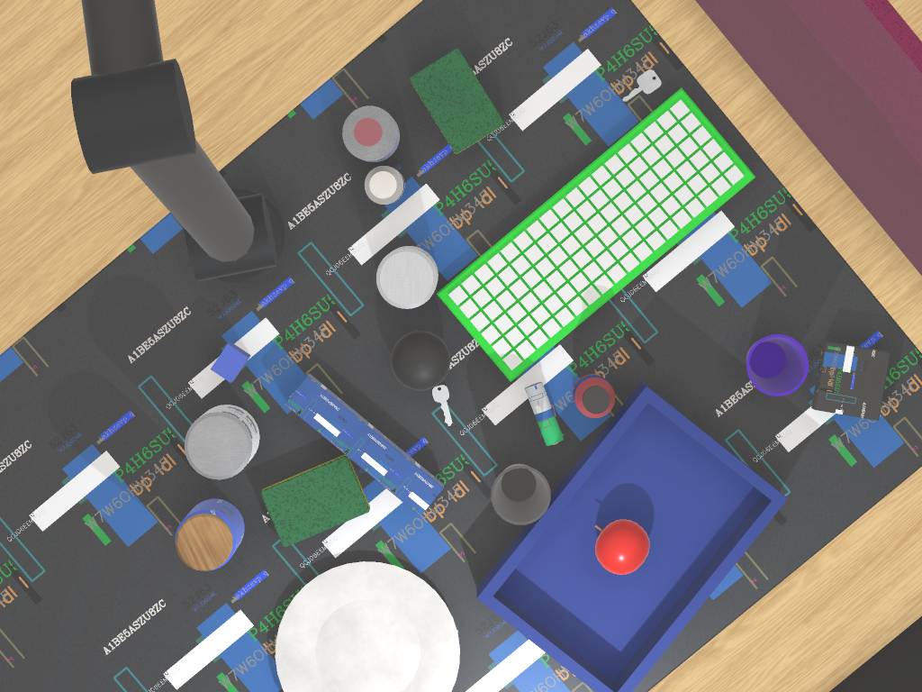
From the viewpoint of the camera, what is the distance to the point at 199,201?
2.375 metres

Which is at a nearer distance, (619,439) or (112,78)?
(112,78)

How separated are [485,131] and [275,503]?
0.478 m

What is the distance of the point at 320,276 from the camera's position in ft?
9.430

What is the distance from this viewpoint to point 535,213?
2.856 meters

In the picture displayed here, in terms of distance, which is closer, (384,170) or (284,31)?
(384,170)

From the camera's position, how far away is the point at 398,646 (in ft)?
9.495

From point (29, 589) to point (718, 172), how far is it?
0.911m

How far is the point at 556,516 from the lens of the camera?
288.7 cm

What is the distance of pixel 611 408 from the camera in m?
2.816

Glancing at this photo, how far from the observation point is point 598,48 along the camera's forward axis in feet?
9.381

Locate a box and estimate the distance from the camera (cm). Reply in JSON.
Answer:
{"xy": [851, 380], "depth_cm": 285.1}

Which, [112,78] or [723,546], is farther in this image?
[723,546]

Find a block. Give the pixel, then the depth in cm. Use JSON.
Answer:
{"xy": [230, 362], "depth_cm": 283.9}

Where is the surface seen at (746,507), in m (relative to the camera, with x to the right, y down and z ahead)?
(0.324, 0.183, 2.886)

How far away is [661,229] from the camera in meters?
2.854

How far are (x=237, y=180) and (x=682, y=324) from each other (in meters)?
0.528

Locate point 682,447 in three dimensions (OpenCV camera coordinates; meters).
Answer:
(0.250, 0.115, 2.882)

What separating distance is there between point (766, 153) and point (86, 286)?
1169 mm
